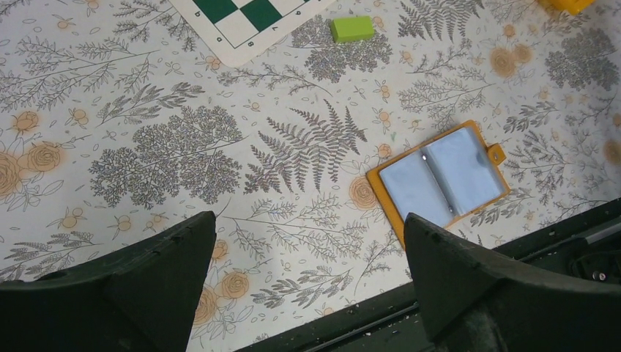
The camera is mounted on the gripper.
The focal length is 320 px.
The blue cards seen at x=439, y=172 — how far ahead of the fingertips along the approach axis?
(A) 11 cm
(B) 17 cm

(B) 17 cm

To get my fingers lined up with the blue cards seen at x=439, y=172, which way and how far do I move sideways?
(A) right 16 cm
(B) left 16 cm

(A) right 16 cm

